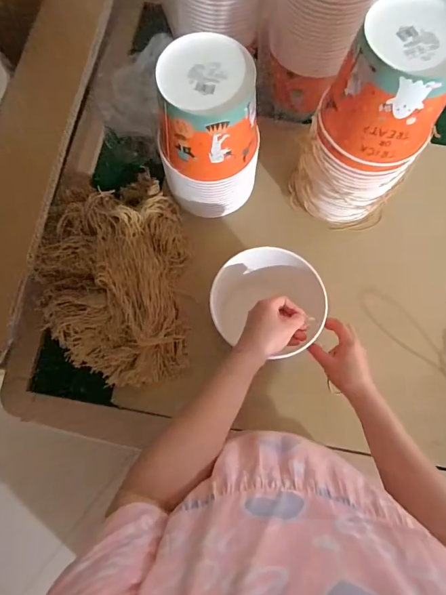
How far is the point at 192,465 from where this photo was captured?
435mm

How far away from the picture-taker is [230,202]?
713 millimetres

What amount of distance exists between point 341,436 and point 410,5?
590 mm

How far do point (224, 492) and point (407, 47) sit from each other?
1.738 ft

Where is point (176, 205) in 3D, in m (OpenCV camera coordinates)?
(-0.086, -0.171, 0.735)

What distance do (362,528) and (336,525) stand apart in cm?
2.3

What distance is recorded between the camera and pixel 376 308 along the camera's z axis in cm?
71.4

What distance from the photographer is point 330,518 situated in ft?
1.13

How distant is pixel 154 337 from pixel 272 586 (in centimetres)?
40.9

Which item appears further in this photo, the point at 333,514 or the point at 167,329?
the point at 167,329

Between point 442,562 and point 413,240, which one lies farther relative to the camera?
point 413,240

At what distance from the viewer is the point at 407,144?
0.53m

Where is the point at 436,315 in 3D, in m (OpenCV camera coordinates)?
(0.386, 0.032, 0.713)

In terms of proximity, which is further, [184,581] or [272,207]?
[272,207]

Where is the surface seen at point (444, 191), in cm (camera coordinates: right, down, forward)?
(45.6, -21.8, 81.3)

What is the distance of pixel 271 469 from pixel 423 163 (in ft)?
2.46

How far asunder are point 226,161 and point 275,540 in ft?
1.57

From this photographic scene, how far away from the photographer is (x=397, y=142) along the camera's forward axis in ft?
1.70

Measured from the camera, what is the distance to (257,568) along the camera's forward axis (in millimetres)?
284

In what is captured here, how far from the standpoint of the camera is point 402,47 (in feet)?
1.51

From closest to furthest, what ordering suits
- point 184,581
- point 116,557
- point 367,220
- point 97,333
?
1. point 184,581
2. point 116,557
3. point 97,333
4. point 367,220

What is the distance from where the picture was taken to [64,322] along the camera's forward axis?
64.8 centimetres

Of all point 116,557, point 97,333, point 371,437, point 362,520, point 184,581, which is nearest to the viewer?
point 184,581
